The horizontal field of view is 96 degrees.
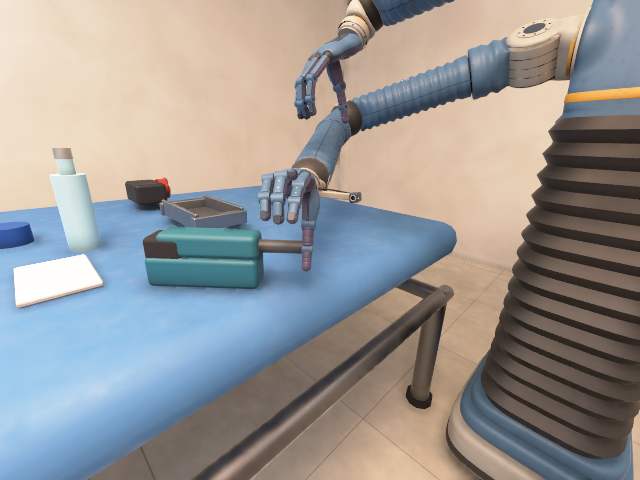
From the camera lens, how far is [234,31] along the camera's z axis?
83.47 inches

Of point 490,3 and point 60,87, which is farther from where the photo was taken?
point 490,3

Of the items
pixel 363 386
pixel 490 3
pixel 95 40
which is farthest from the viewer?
pixel 490 3

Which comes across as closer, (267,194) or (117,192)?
(267,194)

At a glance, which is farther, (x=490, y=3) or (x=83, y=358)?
(x=490, y=3)

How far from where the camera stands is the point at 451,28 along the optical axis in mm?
2239

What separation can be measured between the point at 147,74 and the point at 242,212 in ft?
5.529

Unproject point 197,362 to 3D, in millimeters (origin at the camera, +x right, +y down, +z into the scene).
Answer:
(-148, 148, 350)

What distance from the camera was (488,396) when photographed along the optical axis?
847mm

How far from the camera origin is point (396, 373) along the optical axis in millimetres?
1264

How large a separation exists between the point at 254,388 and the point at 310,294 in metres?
0.881

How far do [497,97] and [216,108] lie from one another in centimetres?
208.3

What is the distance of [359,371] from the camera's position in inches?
25.03

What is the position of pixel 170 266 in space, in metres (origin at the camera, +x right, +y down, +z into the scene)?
(-0.236, 0.042, 0.457)

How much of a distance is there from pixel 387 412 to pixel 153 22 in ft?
8.029

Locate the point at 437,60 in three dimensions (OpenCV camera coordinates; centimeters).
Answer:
(95.8, -146.3, 235.6)

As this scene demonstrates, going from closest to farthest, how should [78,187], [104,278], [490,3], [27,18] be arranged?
[104,278] → [78,187] → [27,18] → [490,3]

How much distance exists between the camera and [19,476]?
0.797ft

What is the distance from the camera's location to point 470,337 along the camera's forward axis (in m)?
1.515

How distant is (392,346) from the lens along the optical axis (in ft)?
2.390

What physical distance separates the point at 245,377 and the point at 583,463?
87.3 centimetres

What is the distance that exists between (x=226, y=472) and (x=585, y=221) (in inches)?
33.09

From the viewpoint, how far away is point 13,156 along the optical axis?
1.493m
